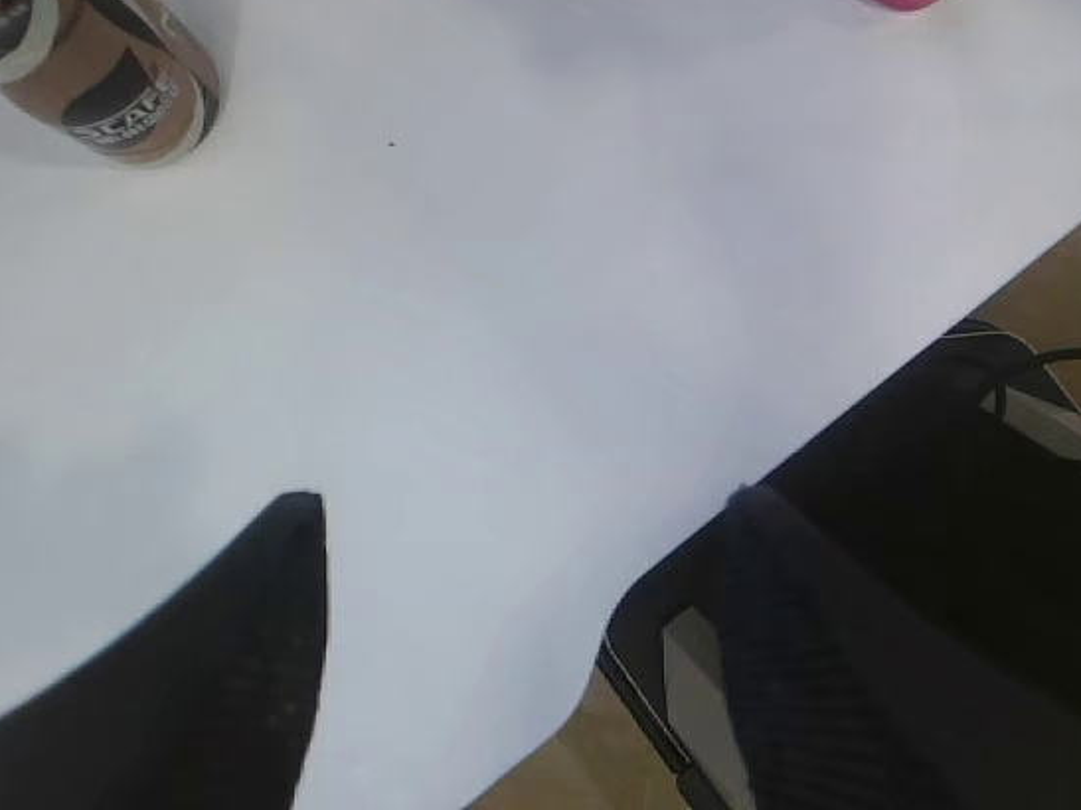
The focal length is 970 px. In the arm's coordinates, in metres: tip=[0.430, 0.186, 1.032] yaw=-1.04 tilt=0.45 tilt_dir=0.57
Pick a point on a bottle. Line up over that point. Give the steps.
Bottle: at (72, 38)
Where the gripper would land: (527, 438)
Error right in the image ≈ -0.132 m
Error up in the image ≈ 0.120 m
Image right, in the arm's axes = (cos(yaw), sin(yaw)) = (cos(-1.04), sin(-1.04)) = (0.506, -0.862)
Image up, in the arm's axes = (-sin(yaw), cos(yaw)) = (0.862, 0.506)
Move = error right * image right + error up * image up = -0.132 * (0.506, -0.862) + 0.120 * (0.862, 0.506) = (0.037, 0.175) m
Goal = tip + move = (0.430, 0.186) + (0.037, 0.175) = (0.467, 0.361) m
Distance to move = sqrt(0.037^2 + 0.175^2) = 0.179 m
Lined up before moving (within 0.02 m)? 0.179 >= 0.02, so no
